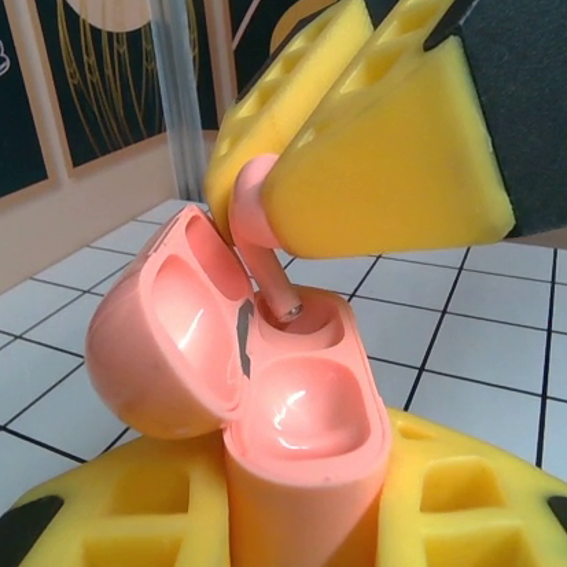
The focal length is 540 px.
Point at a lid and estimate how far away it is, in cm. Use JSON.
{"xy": [168, 361], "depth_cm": 6.2}
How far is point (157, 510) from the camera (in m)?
0.072
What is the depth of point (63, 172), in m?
0.722
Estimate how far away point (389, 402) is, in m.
0.446
